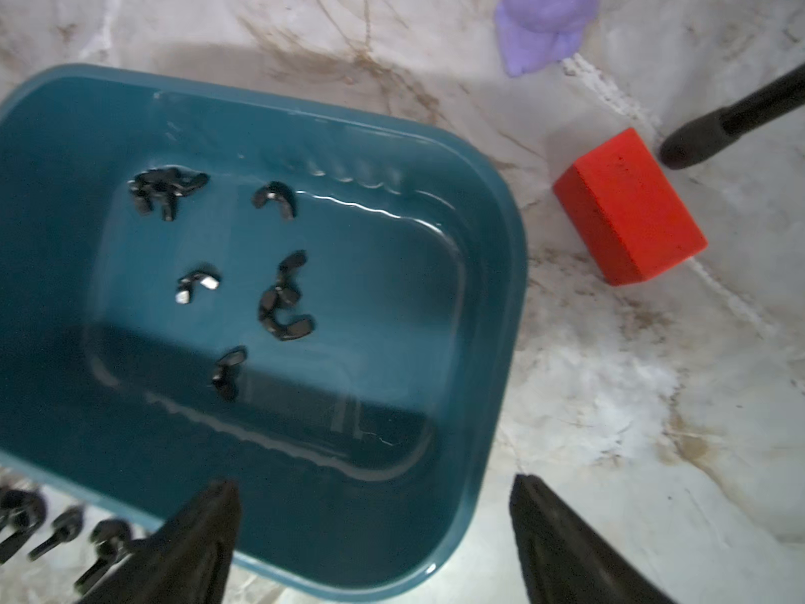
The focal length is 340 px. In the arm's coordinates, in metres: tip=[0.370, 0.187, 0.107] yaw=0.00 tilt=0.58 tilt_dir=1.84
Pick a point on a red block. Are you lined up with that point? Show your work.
Red block: pixel (627, 209)
Where the gripper would land: (406, 418)
Error right in the image ≈ 0.097 m
Error up in the image ≈ 0.091 m
Image right, in the arm's axes = (cos(yaw), sin(yaw)) = (cos(0.00), sin(0.00)) = (1.000, 0.000)
Image up, in the arm's axes = (-sin(yaw), cos(yaw)) = (0.000, 1.000)
Move = error right × image right + error up × image up = 0.097 × (1.000, 0.000) + 0.091 × (0.000, 1.000) = (0.097, 0.091) m
Goal = tip + move = (0.370, 0.187) + (0.097, 0.091) = (0.467, 0.278) m
Length of the move = √(0.097² + 0.091²) = 0.133 m
Lined up (within 0.02 m)? 0.133 ≥ 0.02, so no
